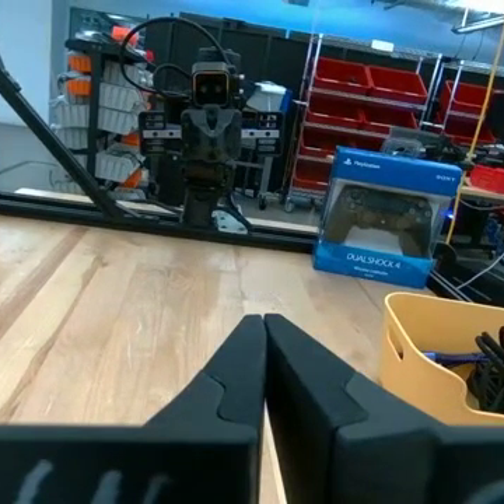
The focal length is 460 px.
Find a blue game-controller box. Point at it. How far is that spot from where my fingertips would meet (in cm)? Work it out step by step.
Where the fingertips would meet: at (260, 332), depth ≈ 10.9 cm
Blue game-controller box: at (392, 191), depth ≈ 64.7 cm
Forward = object depth - fingertip depth = 64.7 - 10.9 = 53.8 cm
Right of the fingertips ≈ 24.1 cm
Down from the fingertips ≈ -11.0 cm
Total distance = √(forward² + right² + down²) = √(53.8² + 24.1² + (-11.0)²) = 60.0 cm
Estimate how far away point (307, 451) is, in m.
0.069
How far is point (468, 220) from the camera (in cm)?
362.2
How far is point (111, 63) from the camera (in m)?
2.590
